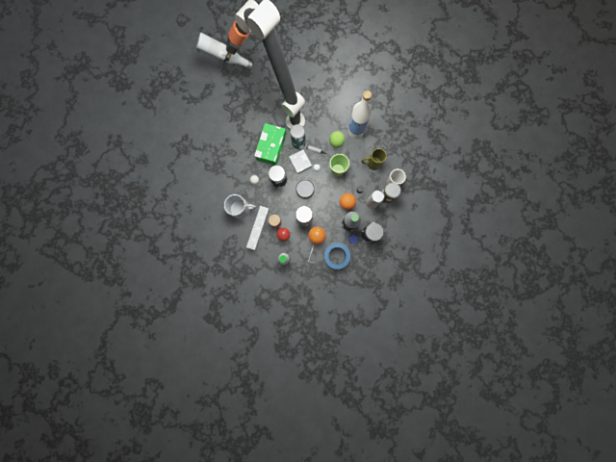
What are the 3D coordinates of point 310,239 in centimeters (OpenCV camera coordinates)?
(1.1, 3.6, 129.0)

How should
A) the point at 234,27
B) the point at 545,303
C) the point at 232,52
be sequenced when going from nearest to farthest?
the point at 234,27, the point at 232,52, the point at 545,303

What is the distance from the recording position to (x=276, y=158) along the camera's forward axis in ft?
4.39

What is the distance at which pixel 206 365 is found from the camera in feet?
4.23

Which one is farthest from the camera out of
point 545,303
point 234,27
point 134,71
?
point 134,71

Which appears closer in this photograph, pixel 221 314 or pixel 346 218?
pixel 346 218

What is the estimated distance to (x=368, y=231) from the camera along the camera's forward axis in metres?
1.24

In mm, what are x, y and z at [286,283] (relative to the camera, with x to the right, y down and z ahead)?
(-97, 235, 1324)

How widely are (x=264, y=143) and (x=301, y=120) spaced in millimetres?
211

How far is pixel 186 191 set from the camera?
138.2 centimetres

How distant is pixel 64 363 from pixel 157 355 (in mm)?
414

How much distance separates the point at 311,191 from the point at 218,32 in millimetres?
946

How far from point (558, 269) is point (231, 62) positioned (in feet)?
5.60

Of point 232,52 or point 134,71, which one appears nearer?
point 232,52

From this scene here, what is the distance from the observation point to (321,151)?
54.18 inches

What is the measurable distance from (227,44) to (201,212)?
0.70 m

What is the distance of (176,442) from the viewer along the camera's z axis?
1.25 metres

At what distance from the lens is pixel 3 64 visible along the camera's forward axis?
147.6 cm

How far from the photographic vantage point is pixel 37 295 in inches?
52.66

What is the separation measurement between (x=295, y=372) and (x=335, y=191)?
2.704ft

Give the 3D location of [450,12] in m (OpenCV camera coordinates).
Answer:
(0.708, -1.080, 1.464)

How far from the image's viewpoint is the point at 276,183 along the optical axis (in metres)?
1.29
